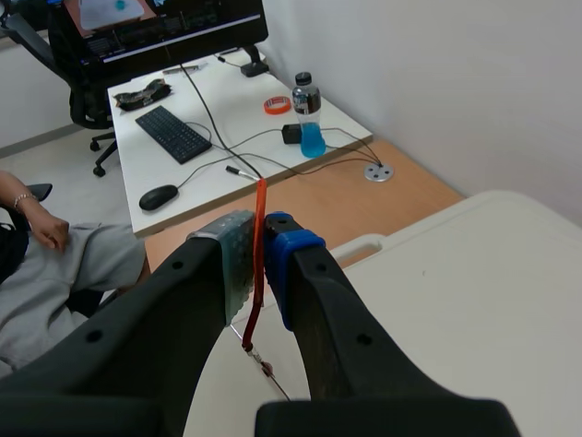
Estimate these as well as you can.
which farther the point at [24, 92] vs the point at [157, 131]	The point at [24, 92].
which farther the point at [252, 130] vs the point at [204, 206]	The point at [252, 130].
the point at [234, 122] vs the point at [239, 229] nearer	The point at [239, 229].
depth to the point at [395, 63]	83.6 cm.
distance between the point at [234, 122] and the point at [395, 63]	57.5 cm.
